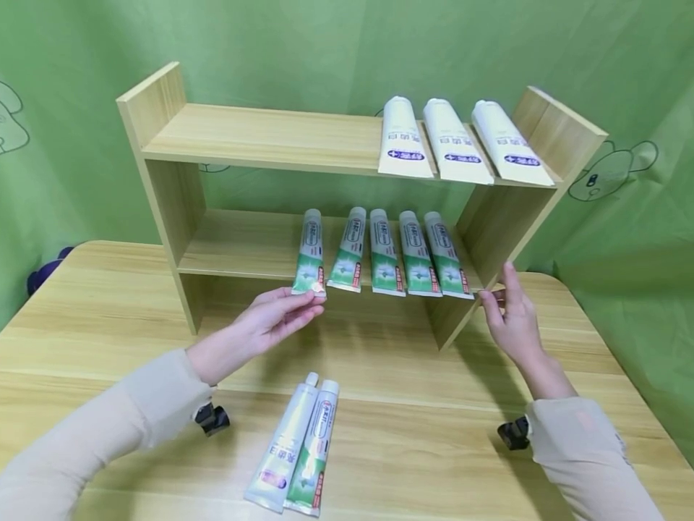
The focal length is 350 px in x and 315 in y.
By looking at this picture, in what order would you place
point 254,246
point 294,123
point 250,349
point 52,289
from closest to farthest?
point 250,349 < point 294,123 < point 254,246 < point 52,289

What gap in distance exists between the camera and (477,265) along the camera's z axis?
1.650 ft

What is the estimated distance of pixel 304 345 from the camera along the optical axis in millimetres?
567

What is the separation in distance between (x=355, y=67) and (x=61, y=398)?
0.619 m

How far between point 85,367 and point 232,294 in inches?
10.74

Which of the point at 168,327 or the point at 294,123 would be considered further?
the point at 168,327

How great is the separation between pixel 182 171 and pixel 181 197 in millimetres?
36

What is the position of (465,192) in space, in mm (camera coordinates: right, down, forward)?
(204, -132, 640)

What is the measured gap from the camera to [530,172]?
13.47 inches

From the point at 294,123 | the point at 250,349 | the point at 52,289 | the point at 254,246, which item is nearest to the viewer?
the point at 250,349

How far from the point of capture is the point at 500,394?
21.83 inches

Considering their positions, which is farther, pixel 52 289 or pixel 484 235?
pixel 52 289

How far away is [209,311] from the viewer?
59.3 centimetres

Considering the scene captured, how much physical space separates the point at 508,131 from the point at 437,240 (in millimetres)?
178

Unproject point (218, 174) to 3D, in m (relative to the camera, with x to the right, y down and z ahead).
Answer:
(-0.217, -0.162, 0.568)

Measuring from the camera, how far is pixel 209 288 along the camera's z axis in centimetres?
61.7

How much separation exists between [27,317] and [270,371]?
0.413 m

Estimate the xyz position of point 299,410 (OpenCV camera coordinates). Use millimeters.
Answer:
(-65, 224, 467)

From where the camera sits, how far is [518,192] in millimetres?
417

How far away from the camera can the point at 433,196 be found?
0.638m

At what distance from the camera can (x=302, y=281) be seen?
42.8 cm

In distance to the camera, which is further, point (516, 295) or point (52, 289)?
point (52, 289)

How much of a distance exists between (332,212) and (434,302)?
255mm
